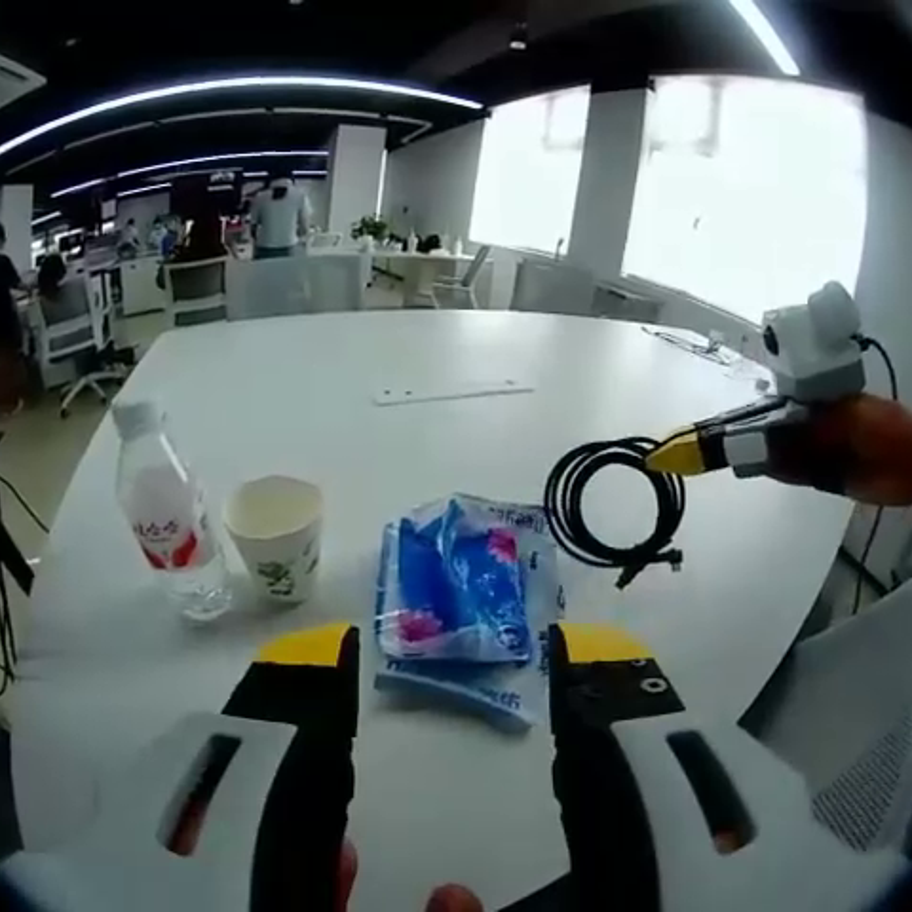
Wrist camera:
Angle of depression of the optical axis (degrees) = 32°
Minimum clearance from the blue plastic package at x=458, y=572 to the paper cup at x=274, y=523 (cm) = 5.1 cm
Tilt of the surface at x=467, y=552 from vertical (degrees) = 67°
